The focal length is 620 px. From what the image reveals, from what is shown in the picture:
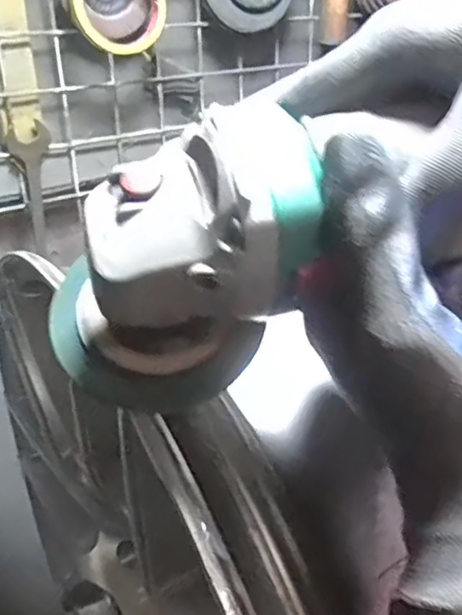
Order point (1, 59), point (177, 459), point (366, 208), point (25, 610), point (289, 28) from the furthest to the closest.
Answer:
point (25, 610) > point (289, 28) > point (1, 59) > point (177, 459) > point (366, 208)

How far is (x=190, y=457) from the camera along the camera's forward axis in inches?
10.27

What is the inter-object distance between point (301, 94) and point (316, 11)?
21.20 inches

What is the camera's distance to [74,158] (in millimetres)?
622

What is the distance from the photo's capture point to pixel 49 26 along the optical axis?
0.559 metres

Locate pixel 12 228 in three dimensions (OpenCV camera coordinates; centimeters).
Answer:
(-22.6, -8.2, 64.4)

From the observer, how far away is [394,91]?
230 millimetres

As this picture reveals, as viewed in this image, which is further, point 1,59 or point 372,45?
point 1,59

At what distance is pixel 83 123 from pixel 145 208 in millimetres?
437

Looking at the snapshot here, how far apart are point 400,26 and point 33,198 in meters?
0.472

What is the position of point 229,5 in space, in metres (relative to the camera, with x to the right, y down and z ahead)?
(-0.001, -0.308, 0.617)

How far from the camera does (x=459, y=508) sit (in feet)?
0.666

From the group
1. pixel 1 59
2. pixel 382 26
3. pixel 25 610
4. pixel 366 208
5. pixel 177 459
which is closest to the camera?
pixel 366 208

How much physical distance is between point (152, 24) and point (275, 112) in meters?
0.413

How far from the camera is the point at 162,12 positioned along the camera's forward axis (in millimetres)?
579

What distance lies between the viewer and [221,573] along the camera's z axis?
232mm

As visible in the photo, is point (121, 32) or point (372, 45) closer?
point (372, 45)

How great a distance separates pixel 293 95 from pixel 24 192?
43.7 cm

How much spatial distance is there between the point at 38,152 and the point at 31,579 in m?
0.558

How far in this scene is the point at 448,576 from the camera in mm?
202

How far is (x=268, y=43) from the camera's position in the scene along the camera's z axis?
693 mm

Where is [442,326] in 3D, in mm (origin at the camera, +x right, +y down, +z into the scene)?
(68, 6, 196)
